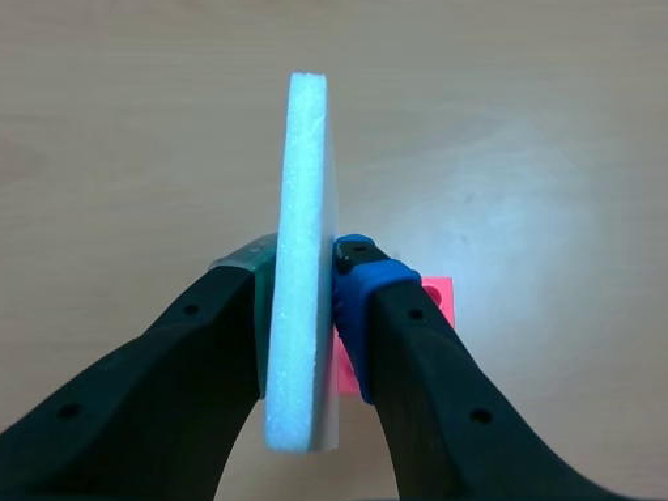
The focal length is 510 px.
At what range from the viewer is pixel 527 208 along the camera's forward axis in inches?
8.59

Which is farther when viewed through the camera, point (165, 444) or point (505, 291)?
point (505, 291)

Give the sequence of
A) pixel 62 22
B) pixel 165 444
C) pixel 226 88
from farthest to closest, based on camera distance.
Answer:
pixel 62 22 → pixel 226 88 → pixel 165 444

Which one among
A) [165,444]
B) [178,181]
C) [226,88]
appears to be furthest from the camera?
[226,88]

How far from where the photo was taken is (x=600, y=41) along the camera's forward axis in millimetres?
259

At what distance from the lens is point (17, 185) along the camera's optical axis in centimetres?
24.3

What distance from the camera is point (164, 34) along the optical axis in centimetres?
28.2

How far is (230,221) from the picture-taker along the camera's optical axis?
226mm

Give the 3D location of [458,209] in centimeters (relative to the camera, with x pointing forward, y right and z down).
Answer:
(22.0, 5.4, -1.8)

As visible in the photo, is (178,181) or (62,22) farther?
(62,22)

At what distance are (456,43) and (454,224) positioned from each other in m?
0.109

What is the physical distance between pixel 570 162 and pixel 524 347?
0.302ft

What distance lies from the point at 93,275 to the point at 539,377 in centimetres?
18.4

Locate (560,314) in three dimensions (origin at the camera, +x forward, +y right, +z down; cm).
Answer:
(19.6, 8.9, 2.5)

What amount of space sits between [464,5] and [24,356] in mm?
271

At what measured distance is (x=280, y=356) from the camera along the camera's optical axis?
0.280 feet

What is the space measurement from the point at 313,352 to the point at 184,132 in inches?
7.58

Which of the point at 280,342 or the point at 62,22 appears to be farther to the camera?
the point at 62,22

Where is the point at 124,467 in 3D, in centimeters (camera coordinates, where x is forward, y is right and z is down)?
(6.6, -2.6, 2.7)

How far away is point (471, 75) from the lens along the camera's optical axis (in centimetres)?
25.4

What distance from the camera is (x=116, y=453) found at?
0.212ft

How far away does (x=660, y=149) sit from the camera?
0.227 m

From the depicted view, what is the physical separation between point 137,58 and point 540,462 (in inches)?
11.12
